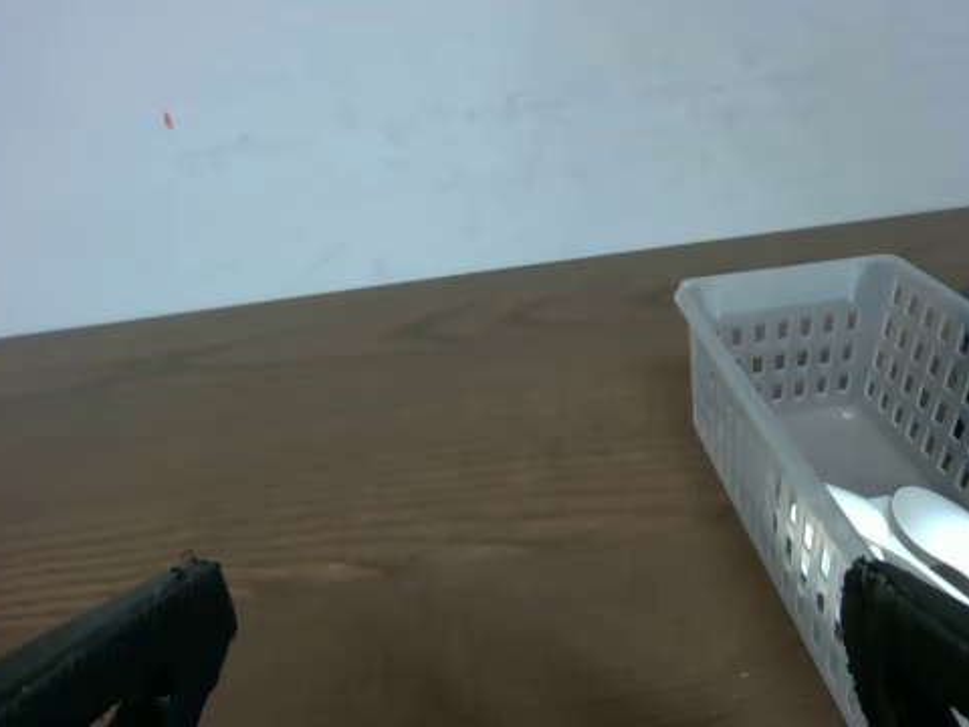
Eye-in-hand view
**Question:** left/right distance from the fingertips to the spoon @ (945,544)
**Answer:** Right by 18.3 centimetres.

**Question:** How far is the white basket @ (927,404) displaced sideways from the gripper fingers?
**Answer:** Right by 20.6 centimetres.

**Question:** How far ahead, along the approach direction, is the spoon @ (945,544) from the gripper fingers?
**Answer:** 15.0 centimetres.

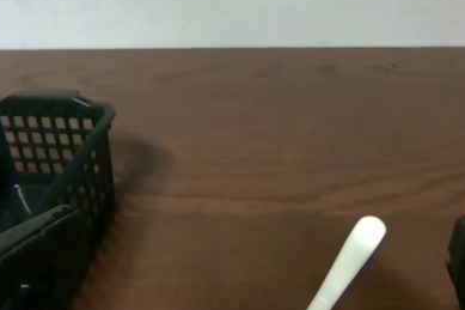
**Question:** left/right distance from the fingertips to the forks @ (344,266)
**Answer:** Right by 5.8 centimetres.

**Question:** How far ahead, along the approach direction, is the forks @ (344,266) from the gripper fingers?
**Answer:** 13.3 centimetres.

